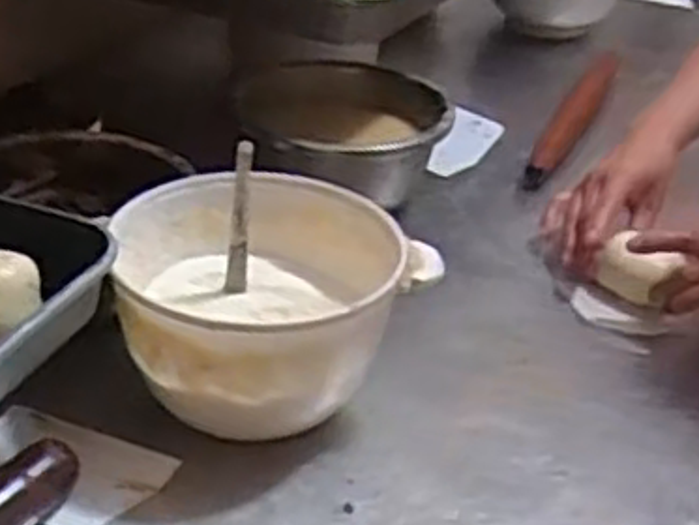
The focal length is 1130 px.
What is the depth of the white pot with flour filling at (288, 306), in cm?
73.2
